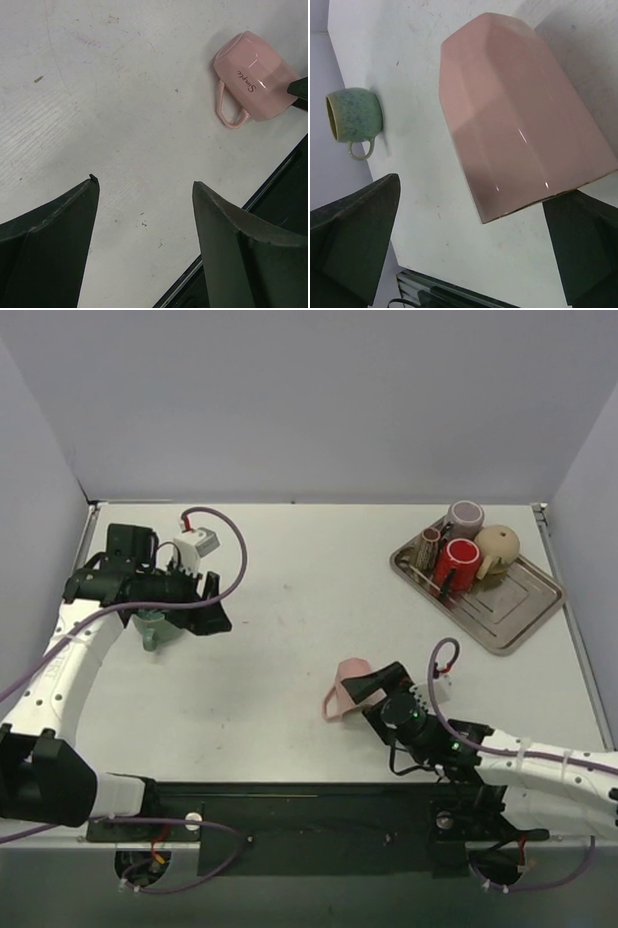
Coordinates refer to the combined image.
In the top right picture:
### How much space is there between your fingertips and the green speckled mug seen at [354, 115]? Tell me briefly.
The separation between the fingertips and the green speckled mug seen at [354, 115] measures 0.400 metres.

